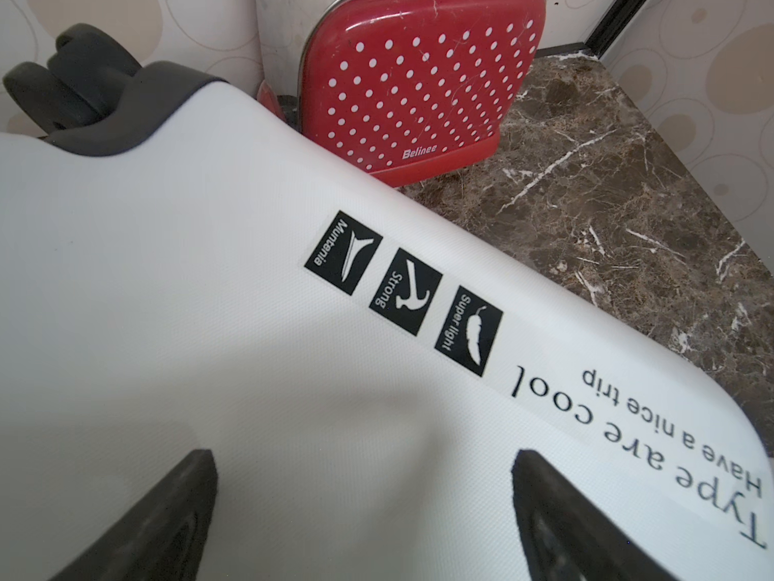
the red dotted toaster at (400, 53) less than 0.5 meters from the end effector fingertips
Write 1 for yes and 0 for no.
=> 1
